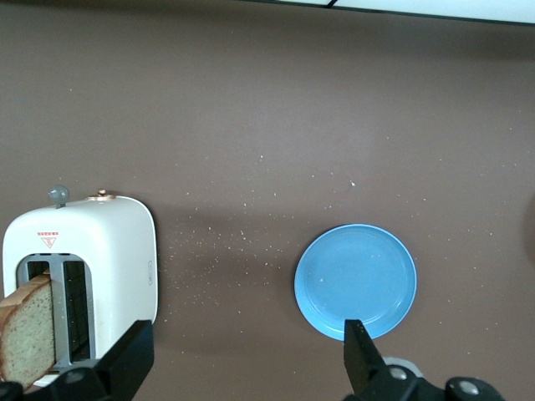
What is the vector from the point where the gripper's fingertips close together to the white toaster? Camera axes: x right, y down, z forward. Unit: mm.
Answer:
-197, -8, 208
